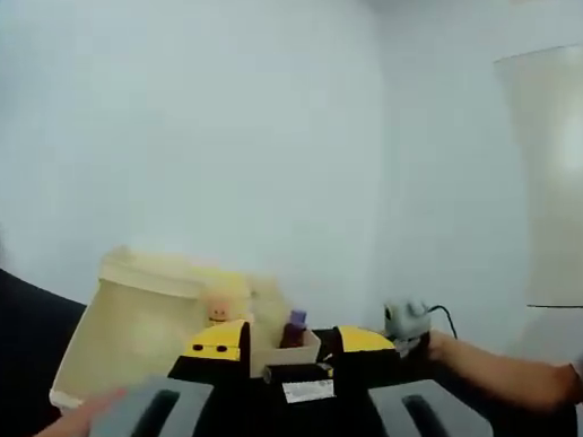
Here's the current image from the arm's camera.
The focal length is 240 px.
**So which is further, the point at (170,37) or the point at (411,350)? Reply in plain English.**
the point at (170,37)

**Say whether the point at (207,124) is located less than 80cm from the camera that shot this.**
yes

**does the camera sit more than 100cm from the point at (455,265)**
no

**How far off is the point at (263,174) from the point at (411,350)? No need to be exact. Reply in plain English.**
Somewhere around 49cm.

